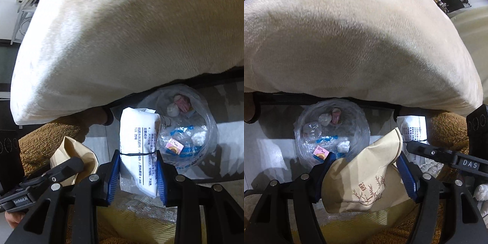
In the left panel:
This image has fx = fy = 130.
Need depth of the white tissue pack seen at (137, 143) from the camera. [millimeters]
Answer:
Roughly 96 millimeters.
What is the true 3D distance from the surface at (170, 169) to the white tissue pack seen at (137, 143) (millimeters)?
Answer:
Roughly 32 millimeters.
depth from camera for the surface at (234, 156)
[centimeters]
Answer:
Roughly 30.6 centimeters.
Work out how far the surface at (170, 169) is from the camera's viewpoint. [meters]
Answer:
Roughly 0.085 meters.
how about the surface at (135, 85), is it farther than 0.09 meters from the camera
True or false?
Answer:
True.
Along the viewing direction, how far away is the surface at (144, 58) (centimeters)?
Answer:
Roughly 10.8 centimeters.
